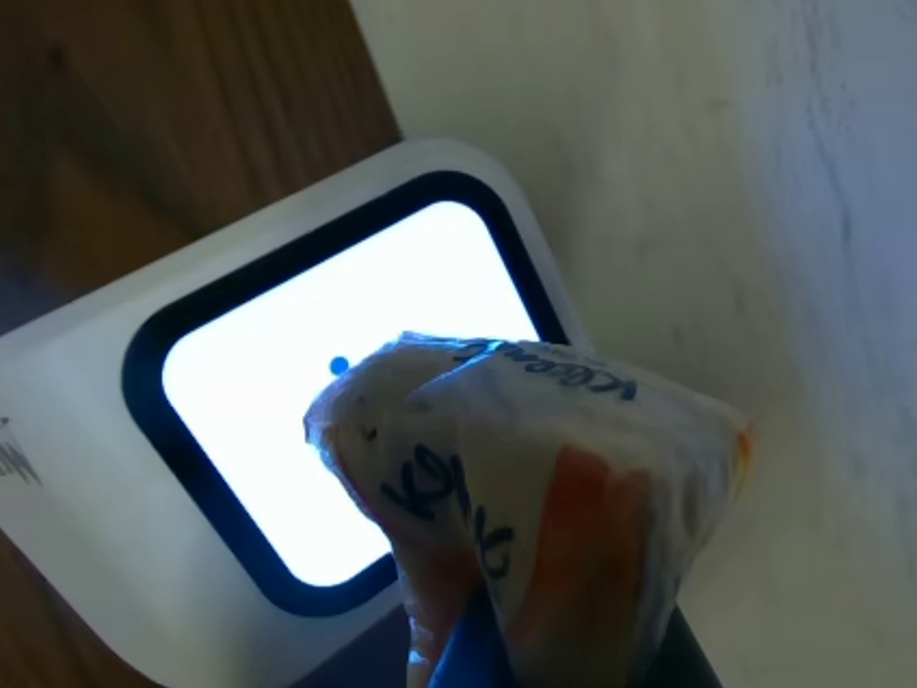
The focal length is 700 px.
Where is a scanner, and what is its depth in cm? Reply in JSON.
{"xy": [59, 479], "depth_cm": 12.4}
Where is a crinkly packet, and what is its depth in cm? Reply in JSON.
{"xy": [546, 479], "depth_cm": 7.1}
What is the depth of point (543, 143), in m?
0.211
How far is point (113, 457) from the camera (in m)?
0.124
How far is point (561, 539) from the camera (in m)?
0.069
